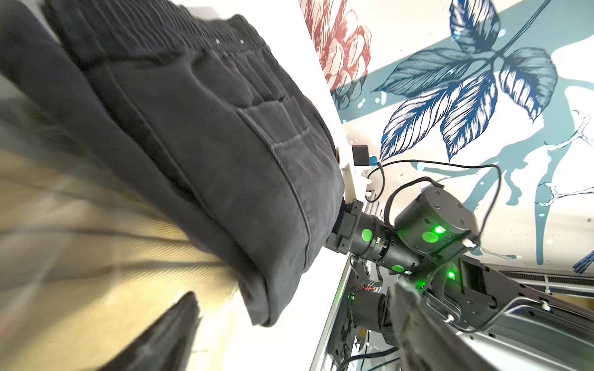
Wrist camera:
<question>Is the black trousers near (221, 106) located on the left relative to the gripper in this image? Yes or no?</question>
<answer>Yes.</answer>
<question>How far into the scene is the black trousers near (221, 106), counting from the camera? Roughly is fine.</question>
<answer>About 14 cm.</answer>
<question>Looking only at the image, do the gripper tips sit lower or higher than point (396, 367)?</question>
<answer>Higher.</answer>
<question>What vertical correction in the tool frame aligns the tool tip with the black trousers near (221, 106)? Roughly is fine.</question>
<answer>7 cm up.</answer>
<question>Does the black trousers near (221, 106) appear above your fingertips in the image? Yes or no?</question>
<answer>Yes.</answer>
